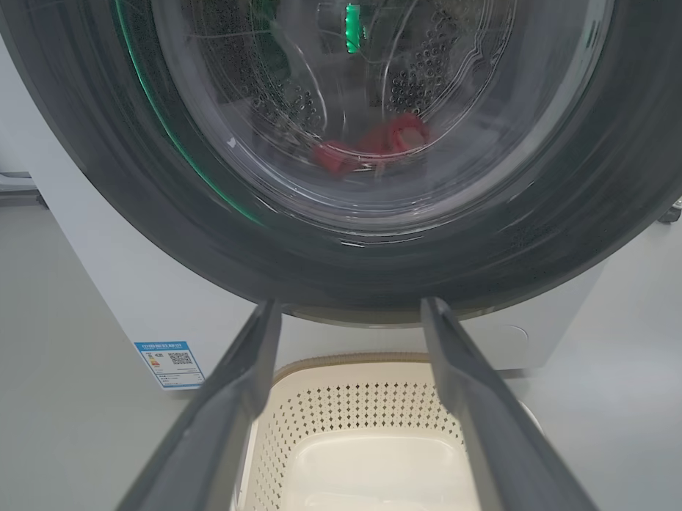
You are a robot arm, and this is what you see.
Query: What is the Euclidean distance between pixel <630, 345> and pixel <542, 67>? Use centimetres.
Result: About 54.2 cm, straight-line.
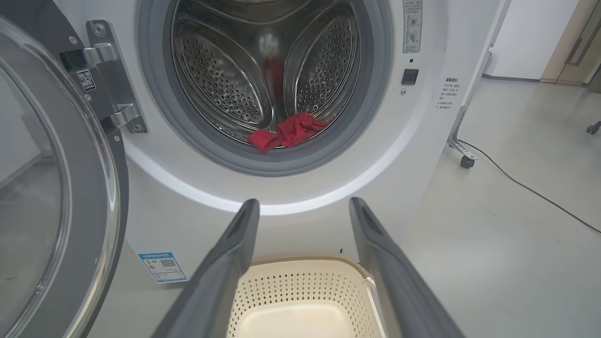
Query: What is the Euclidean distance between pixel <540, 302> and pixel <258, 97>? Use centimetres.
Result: About 84.7 cm, straight-line.
